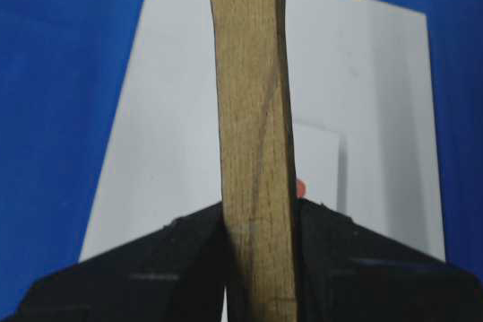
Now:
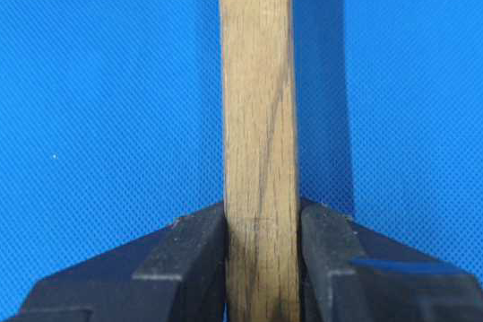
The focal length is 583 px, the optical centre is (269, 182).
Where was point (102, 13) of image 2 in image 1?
out of view
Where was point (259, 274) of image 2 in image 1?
moved
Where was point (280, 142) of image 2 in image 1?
moved
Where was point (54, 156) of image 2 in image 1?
out of view
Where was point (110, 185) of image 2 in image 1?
out of view
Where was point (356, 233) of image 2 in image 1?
on the gripper
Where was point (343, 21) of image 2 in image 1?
out of view
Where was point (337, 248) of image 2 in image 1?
on the gripper
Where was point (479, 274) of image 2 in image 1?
out of view
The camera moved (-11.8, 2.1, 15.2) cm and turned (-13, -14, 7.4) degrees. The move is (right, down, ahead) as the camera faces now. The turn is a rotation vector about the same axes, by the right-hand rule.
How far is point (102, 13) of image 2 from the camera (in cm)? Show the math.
Same point in image 1: out of view, so can't triangulate
Depth: about 19.3 cm
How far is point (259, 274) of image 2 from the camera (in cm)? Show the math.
Same point in image 1: it moved, so can't triangulate
Depth: about 13.7 cm
